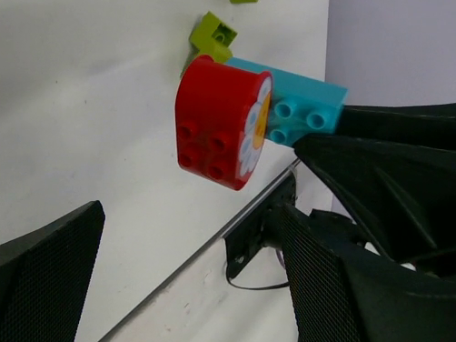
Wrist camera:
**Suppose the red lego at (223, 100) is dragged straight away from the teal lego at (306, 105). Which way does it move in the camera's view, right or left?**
left

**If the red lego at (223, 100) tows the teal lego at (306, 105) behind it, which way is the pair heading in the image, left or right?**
left

